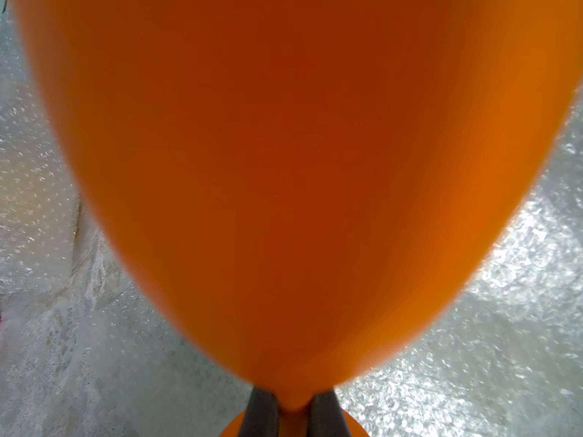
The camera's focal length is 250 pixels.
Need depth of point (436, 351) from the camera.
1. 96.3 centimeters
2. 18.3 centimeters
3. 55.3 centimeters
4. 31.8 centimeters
2

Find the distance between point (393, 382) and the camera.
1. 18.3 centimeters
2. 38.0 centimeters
1

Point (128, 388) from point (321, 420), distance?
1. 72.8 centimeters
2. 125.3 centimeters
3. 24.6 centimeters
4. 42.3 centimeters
3

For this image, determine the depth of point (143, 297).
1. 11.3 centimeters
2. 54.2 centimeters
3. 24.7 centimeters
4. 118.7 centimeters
3

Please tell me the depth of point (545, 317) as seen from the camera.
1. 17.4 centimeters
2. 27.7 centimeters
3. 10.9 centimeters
1

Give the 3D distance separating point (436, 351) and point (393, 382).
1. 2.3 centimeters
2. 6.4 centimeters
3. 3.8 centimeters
3

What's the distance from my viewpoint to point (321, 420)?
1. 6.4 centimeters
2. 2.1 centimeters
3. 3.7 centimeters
1

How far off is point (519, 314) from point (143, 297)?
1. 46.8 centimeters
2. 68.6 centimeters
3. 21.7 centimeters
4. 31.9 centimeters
4

